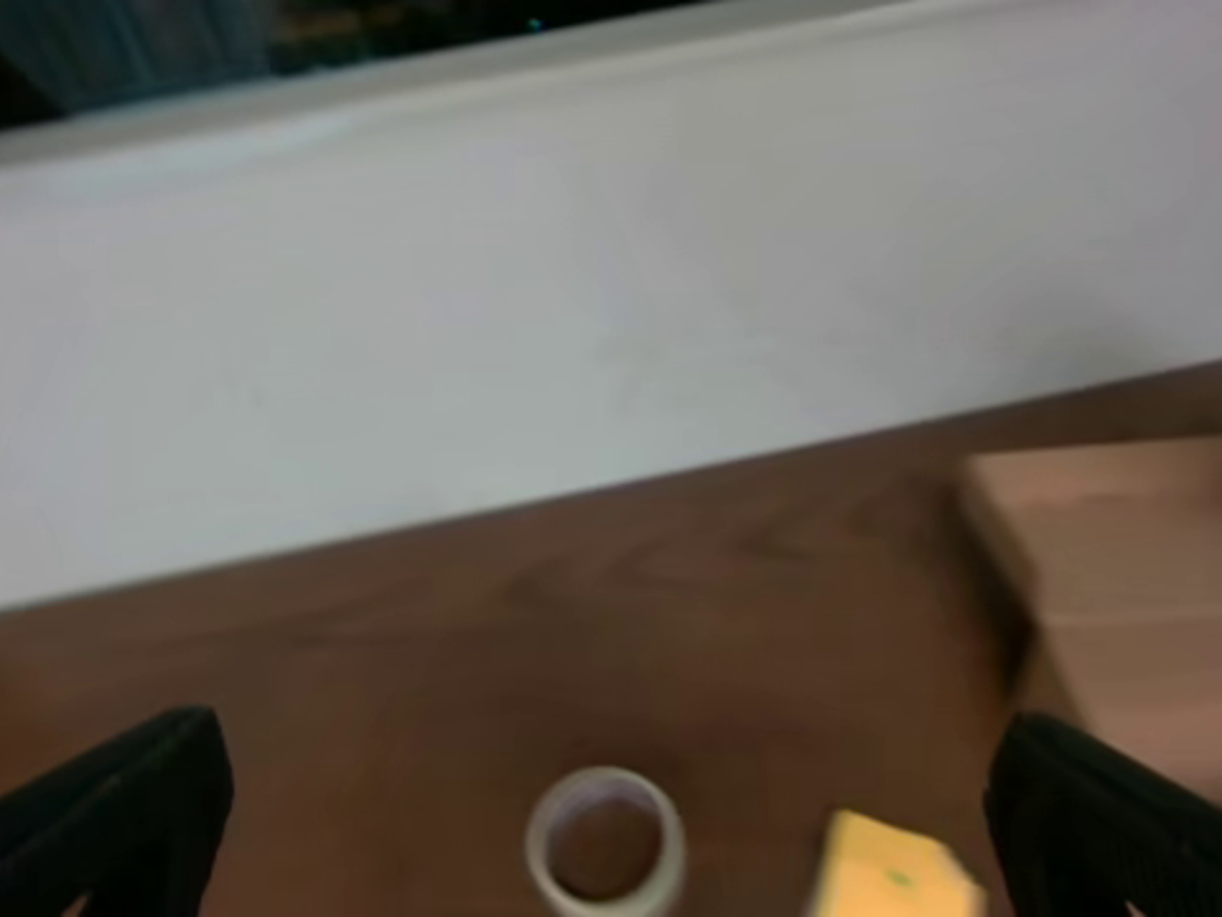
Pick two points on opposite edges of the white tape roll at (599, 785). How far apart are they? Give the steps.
Physical size ≈ 9.8 cm
Opposite edges: (525, 841), (683, 841)
Size in pixels = 683 - 525 = 158 px
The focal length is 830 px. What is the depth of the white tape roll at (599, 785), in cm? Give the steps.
Depth = focal length * physical size / size in pixels = 830 * 9.8 / 158 = 51.5 cm
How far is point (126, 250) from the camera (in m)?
0.561
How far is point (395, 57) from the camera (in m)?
0.549
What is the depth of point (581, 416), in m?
0.716
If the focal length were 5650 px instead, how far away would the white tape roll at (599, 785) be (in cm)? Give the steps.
Depth = focal length * physical size / size in pixels = 5650 * 9.8 / 158 = 350.4 cm
